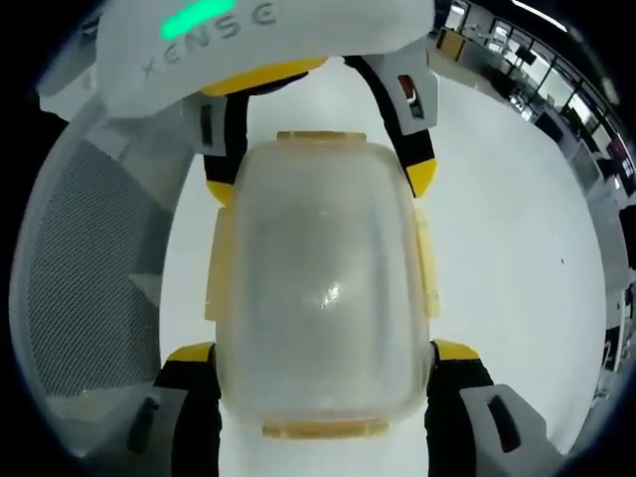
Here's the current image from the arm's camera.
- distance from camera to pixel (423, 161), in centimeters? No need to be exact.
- About 11 centimeters.
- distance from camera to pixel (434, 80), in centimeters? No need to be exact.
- About 6 centimeters.
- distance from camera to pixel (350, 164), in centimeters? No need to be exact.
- About 13 centimeters.
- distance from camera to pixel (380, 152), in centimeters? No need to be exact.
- About 13 centimeters.
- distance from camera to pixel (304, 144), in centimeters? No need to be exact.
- About 13 centimeters.
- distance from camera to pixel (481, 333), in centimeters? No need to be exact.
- About 15 centimeters.
